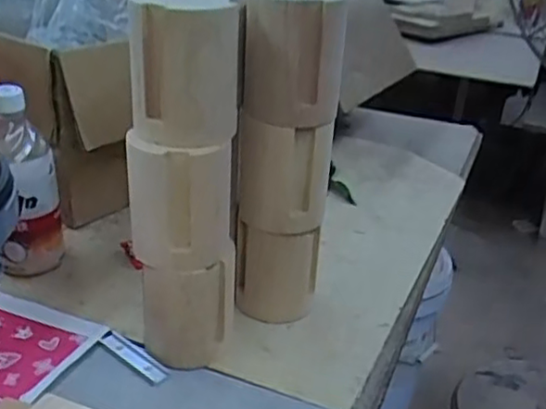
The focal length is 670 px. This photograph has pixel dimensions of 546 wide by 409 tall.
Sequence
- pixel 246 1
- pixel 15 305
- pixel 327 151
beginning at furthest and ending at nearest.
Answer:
pixel 15 305 > pixel 327 151 > pixel 246 1

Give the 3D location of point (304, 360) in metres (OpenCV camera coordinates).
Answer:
(0.028, 0.140, 0.590)

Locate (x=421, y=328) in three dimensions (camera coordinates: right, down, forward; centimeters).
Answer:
(30.3, 25.5, 134.8)

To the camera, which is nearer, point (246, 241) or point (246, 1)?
point (246, 1)

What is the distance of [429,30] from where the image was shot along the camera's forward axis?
74.54 inches

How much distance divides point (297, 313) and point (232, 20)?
292 mm

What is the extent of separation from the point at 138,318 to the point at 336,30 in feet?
1.027

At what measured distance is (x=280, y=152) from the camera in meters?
0.558

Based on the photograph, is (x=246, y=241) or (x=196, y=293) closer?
(x=196, y=293)

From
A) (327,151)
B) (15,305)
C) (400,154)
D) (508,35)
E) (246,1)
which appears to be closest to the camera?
(246,1)

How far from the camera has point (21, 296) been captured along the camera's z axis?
0.646 metres

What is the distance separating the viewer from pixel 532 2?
104.19 inches

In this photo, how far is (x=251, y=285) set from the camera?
62.3 centimetres

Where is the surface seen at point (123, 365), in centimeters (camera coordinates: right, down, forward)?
(-12.9, 13.9, 56.8)

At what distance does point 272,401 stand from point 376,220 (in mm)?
350

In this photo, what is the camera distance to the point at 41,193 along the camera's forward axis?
0.646 meters

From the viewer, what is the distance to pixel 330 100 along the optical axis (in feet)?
1.807

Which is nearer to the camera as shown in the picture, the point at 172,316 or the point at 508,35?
the point at 172,316

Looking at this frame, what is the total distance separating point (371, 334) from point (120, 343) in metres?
0.237

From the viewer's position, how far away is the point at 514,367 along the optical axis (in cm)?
162.5

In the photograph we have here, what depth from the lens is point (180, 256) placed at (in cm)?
51.8

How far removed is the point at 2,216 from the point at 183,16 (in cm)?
28.5
